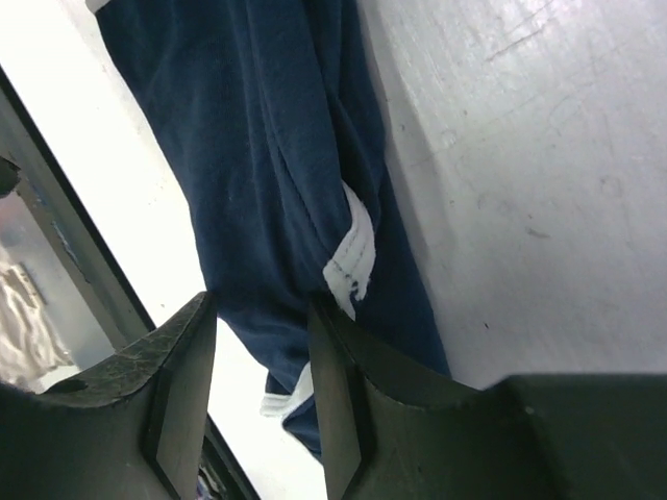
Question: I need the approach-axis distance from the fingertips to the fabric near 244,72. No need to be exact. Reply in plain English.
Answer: 1 inch more.

